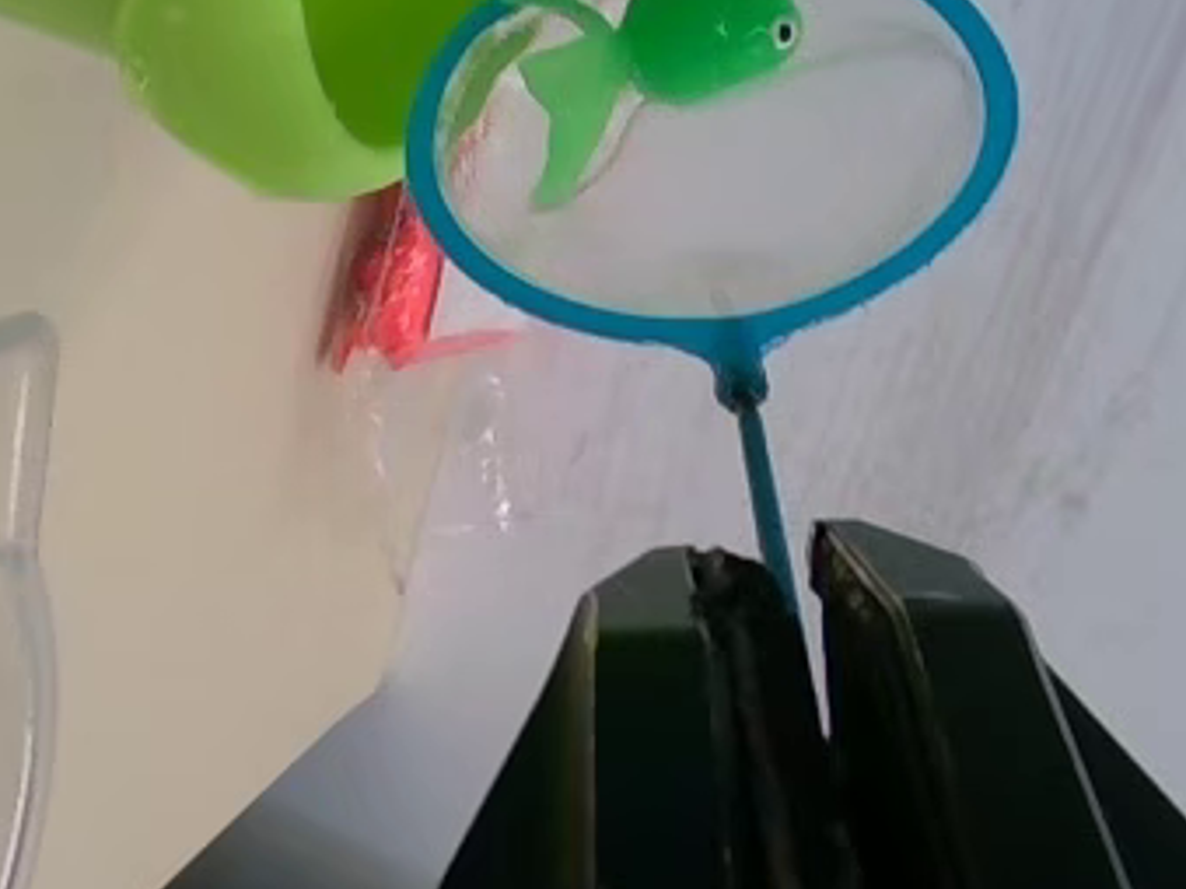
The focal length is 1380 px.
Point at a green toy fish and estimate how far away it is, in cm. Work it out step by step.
Location: (669, 40)
Edges: (527, 80), (788, 53)
Span in the image = √((788 − 527)² + (80 − 53)²) = 262 px
Actual span ≈ 3.5 cm
Distance from the camera = focal length × actual span / span in the image = 1380 × 3.5 / 262 = 18.4 cm
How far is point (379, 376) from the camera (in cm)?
57.1
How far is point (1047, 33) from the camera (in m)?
0.587
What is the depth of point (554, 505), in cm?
70.6
